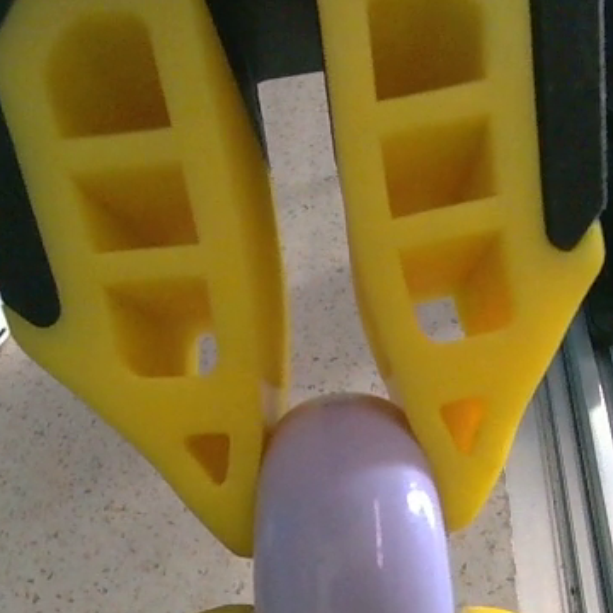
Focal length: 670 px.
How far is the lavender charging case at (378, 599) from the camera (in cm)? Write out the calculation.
Real size: about 2.0 cm
Edge pixels: (254, 604), (453, 597)
Apparent size = sqrt((453 - 254)^2 + (604 - 597)^2) = 199 px
Depth = focal length * real size / apparent size = 670 * 2.0 / 199 = 6.7 cm
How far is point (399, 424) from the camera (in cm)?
7.2
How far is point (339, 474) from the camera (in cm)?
6.6
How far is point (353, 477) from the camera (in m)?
0.066
